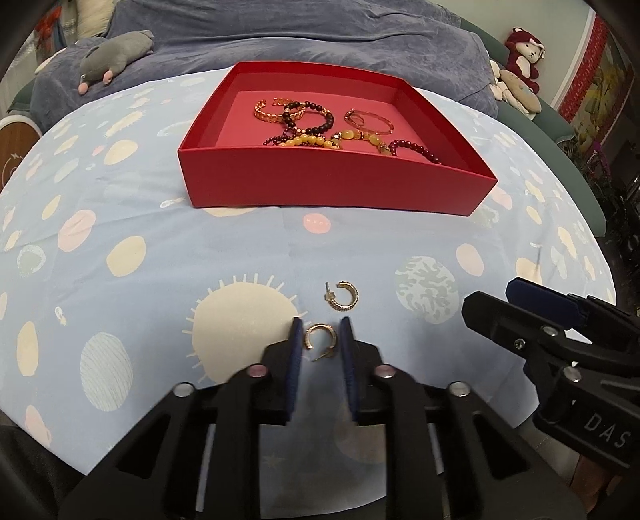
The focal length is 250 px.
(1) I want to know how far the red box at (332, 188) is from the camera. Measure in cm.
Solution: 16.1 cm
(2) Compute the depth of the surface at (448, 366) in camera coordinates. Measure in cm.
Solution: 12.7 cm
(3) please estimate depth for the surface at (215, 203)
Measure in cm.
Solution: 15.7 cm
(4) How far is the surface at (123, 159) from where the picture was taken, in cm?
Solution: 17.9 cm
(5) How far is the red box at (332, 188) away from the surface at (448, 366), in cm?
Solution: 13.8 cm
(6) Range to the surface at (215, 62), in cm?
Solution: 58.7 cm
